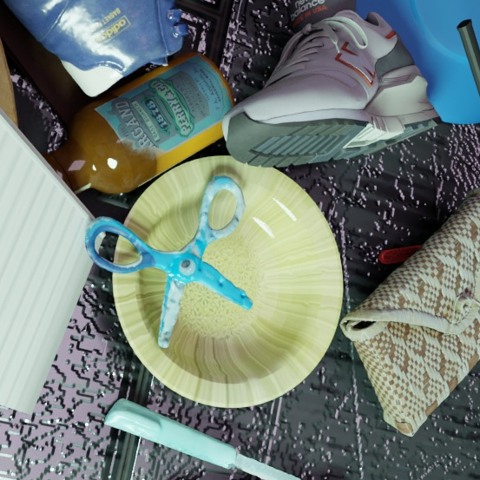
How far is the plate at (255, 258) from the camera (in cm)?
60.1
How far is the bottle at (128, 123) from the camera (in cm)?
56.8
